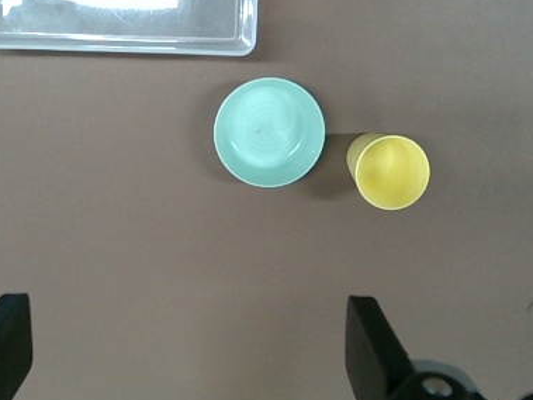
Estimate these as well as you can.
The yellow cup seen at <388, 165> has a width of 0.080 metres.
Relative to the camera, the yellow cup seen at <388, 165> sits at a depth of 0.595 metres.
